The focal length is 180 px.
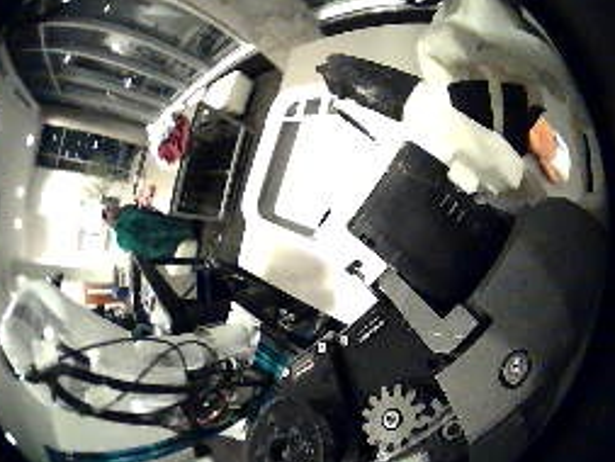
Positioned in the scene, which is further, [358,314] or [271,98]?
[271,98]

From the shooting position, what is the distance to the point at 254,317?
0.496m

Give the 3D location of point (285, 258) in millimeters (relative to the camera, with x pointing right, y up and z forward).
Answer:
(-63, -83, 537)

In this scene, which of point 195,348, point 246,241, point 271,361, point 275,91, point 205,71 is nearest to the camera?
point 195,348

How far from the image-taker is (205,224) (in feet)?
6.376

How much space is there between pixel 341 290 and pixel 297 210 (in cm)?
23.5

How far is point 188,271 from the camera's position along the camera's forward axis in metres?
1.783

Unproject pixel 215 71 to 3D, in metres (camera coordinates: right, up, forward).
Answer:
(-1.189, 2.276, 1.822)

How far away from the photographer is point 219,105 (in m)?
1.484

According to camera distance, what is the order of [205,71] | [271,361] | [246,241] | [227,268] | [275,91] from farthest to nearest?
[205,71] > [275,91] > [227,268] > [246,241] > [271,361]

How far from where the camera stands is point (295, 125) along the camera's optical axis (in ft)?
1.607

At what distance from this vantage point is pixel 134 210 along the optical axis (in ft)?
4.409

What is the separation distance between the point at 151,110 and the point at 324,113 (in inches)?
211.33

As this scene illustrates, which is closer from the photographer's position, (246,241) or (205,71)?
(246,241)

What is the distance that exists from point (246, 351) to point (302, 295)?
25.2 cm

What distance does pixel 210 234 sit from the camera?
1.866 metres

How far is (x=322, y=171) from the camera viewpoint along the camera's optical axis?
46.5 cm

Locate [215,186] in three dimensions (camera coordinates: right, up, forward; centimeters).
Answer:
(-102.7, 51.4, 186.0)

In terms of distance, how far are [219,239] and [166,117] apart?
4.164ft

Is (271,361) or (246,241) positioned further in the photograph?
(246,241)

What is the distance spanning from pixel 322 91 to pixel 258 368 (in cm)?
78.6

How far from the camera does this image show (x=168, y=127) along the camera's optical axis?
1.067 m

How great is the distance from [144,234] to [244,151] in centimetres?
134.2
